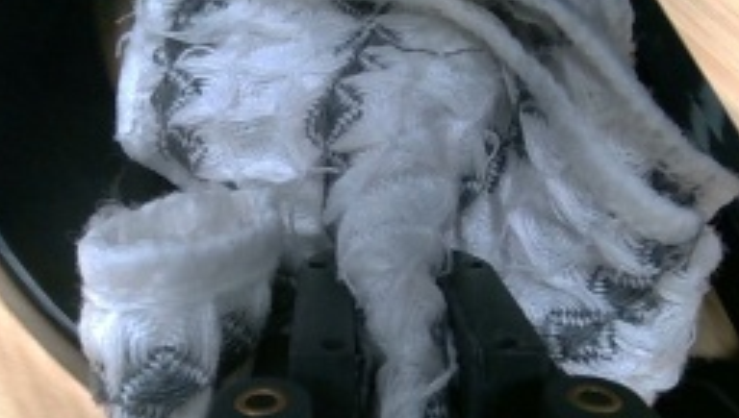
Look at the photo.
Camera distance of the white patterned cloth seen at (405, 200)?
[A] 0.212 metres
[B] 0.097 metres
B
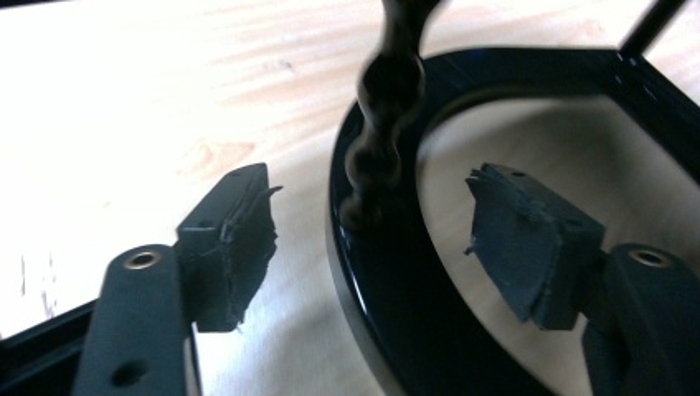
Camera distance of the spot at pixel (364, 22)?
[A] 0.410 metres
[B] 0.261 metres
B
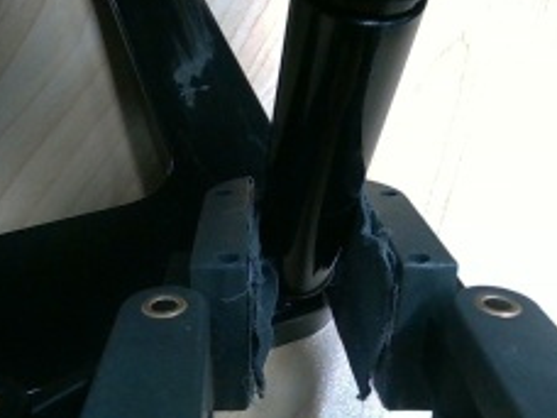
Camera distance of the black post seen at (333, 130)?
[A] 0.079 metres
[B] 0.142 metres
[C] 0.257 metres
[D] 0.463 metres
A
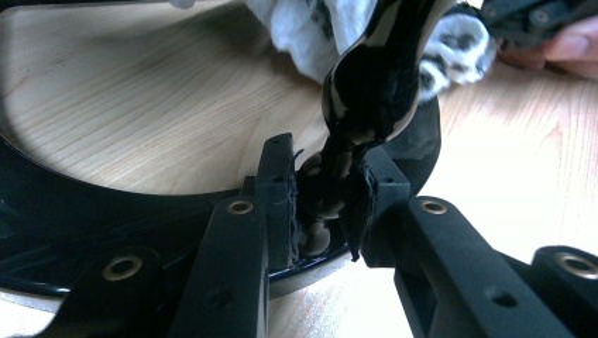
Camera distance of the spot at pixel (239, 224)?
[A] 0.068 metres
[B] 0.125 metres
A
